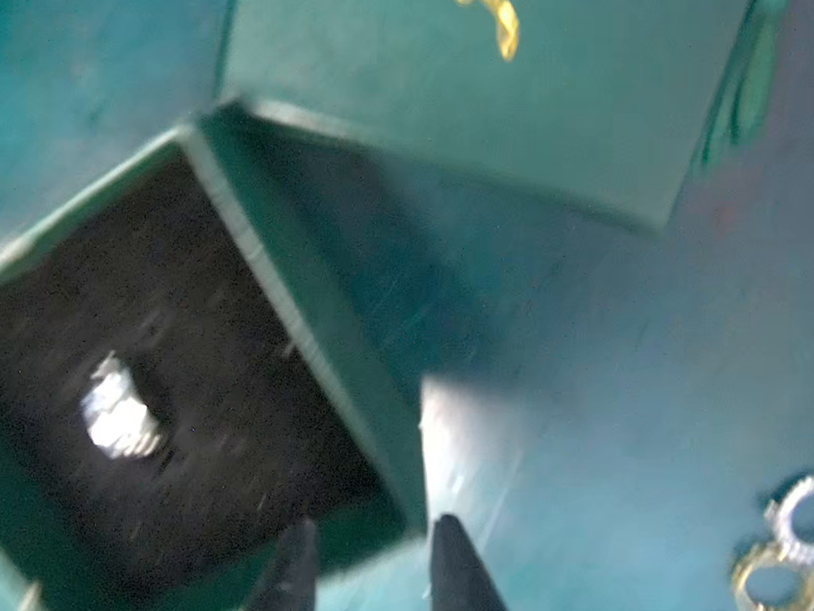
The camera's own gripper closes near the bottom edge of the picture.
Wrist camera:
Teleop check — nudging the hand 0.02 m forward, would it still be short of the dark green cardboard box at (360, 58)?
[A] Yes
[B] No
A
